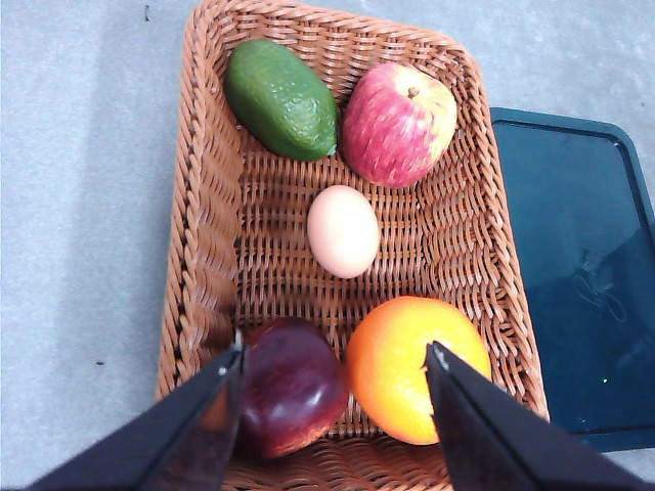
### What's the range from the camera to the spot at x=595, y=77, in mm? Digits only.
466

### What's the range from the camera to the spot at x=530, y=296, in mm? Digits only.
349

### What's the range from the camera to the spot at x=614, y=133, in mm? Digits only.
432

